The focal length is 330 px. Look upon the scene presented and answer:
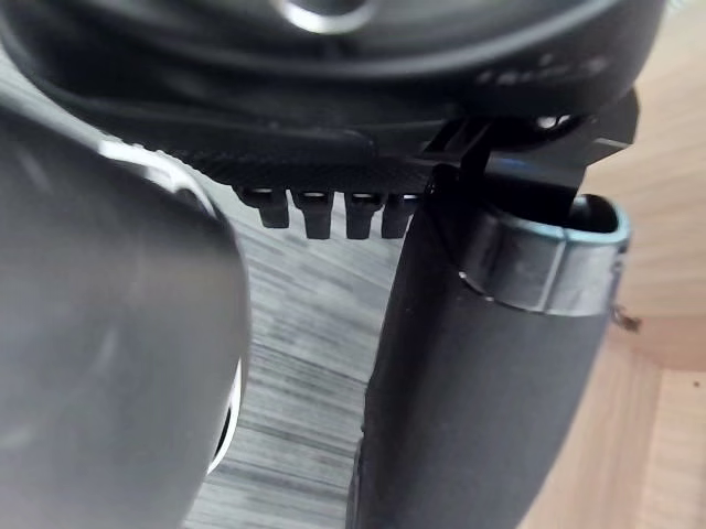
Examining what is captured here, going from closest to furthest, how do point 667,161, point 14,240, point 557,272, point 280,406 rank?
point 557,272
point 14,240
point 667,161
point 280,406

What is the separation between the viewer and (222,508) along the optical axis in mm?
533

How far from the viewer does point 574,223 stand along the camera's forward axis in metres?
0.051

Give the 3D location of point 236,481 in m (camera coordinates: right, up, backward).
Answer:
(-0.212, -0.329, -0.543)

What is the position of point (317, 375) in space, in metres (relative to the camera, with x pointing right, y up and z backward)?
(-0.089, -0.172, -0.603)

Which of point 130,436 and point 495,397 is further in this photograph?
point 130,436

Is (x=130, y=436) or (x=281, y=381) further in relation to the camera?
(x=281, y=381)

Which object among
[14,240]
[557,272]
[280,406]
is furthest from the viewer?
[280,406]

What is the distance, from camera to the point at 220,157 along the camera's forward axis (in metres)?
0.071

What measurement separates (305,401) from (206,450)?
0.516 metres

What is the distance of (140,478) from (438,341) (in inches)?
3.51

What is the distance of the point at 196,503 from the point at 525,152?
665mm

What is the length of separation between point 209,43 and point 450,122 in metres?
0.033

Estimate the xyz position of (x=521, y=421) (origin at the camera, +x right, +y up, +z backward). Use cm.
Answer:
(2.3, -2.1, -4.8)

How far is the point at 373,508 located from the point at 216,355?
4.6 cm

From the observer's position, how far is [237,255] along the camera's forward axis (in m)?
0.079

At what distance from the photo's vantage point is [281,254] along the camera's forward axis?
603 millimetres

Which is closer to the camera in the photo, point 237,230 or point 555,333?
point 555,333

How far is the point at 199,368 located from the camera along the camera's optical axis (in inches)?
2.80

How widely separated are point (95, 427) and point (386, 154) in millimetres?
89

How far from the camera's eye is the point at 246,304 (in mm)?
84

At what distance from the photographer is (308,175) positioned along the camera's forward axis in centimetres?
8.4

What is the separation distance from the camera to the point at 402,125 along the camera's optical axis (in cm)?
5.1
